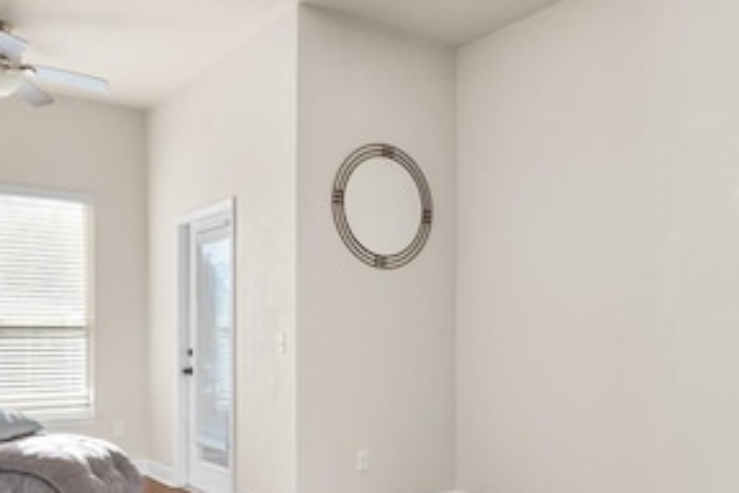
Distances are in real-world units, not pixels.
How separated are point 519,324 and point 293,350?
1.43 m

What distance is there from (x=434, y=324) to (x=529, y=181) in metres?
1.13

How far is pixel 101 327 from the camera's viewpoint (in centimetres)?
651

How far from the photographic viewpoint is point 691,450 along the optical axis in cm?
381

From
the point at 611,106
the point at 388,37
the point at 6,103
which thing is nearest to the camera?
the point at 611,106

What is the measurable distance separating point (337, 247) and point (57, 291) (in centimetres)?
286

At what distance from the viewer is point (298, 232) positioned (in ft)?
15.4

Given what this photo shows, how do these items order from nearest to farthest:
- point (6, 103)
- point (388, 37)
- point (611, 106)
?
point (611, 106)
point (388, 37)
point (6, 103)

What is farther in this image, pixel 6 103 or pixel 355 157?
pixel 6 103

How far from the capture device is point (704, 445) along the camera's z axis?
3.76m

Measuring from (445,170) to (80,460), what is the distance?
3028mm

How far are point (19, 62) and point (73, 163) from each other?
1.89 m

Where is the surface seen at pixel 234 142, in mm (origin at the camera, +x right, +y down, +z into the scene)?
(-931, -687, 5465)

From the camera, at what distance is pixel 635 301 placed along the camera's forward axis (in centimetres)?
419

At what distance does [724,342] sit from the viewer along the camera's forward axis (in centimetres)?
375

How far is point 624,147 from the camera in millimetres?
4360

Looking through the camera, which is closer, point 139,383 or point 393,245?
point 393,245

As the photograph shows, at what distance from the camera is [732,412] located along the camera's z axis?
368 cm

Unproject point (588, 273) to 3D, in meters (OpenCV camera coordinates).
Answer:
(1.25, 0.17, 4.47)

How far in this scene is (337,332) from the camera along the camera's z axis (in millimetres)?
4764

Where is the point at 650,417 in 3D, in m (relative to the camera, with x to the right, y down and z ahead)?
(1.48, 0.91, 4.02)

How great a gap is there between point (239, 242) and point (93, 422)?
2.36 metres

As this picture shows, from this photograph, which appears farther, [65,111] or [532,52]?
[65,111]
